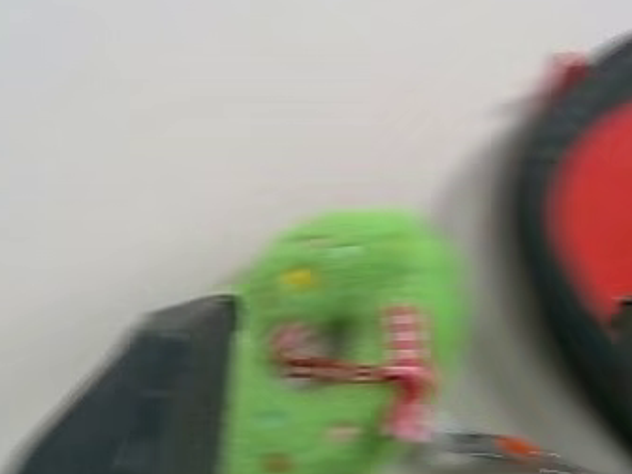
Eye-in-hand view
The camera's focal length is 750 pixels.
Distance from camera to pixel 373,215: does it exceed 8.8cm? Write 1 for yes and 0 for no. 1
Now find how far pixel 548,309 is from pixel 93,422. Report lengths in centimetres. Number only. 12.8
does pixel 147,390 sit closer to the lens than pixel 548,309 does
Write 1 for yes and 0 for no. 1
distance camera pixel 474,226
Report lengths in centimetres. Number only. 20.1
If I'm looking through this camera, how far away is pixel 93,422? Report lengths in centimetres. Number only. 7.1
Please give distance of pixel 514,132 from pixel 373,215. Report lengths in centimetres. Number only. 7.3
